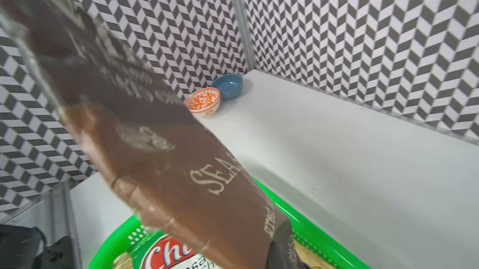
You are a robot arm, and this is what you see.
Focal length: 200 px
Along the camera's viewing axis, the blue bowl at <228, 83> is 28 in out.
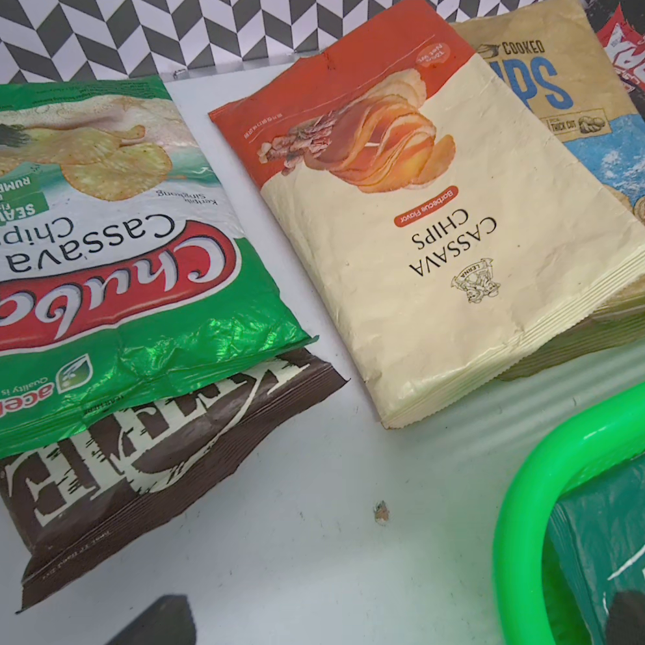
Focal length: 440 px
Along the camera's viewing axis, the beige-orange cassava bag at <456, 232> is 12 in out.
